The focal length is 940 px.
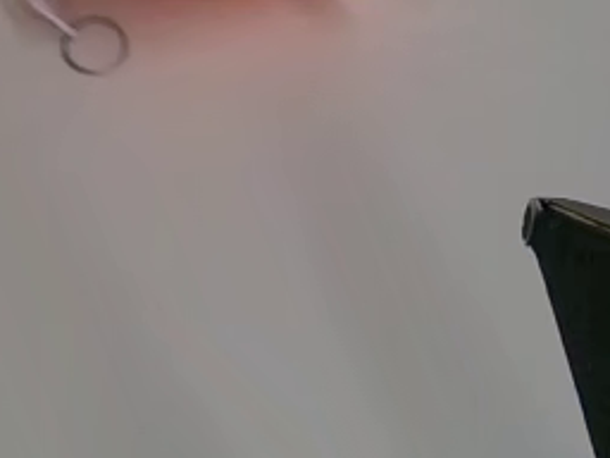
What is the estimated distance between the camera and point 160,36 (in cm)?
26.6

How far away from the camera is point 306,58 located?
0.268 metres

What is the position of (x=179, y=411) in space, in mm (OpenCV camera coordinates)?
(-30, 43, 228)

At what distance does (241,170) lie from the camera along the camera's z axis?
0.830ft

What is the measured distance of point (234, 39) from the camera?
0.268 m

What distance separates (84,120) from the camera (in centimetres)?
25.4

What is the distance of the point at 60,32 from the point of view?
0.263m

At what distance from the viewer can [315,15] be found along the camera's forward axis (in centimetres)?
27.3

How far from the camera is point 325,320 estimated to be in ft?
0.775

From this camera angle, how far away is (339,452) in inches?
8.75
